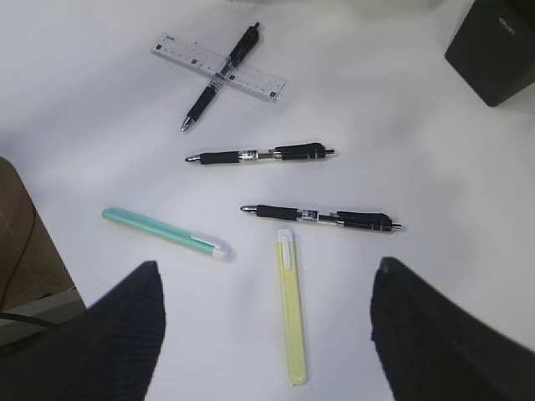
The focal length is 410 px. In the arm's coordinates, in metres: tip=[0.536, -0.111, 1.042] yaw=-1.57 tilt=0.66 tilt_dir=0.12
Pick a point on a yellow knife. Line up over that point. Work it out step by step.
Yellow knife: pixel (292, 314)
Spot straight below the gripper: (286, 275)
Error right in the image ≈ 0.004 m
Error up in the image ≈ -0.032 m
Image right, in the arm's axes = (cos(yaw), sin(yaw)) = (cos(-1.57), sin(-1.57)) = (0.001, -1.000)
Image up, in the arm's axes = (-sin(yaw), cos(yaw)) = (1.000, 0.001)
Move = error right * image right + error up * image up = 0.004 * (0.001, -1.000) + (-0.032) * (1.000, 0.001) = (-0.032, -0.004) m
Goal = tip + move = (0.536, -0.111) + (-0.032, -0.004) = (0.504, -0.115) m
Distance to move = sqrt((-0.032)^2 + (-0.004)^2) = 0.032 m
Lined up to begin with (within 0.02 m)? 0.032 >= 0.02, so no
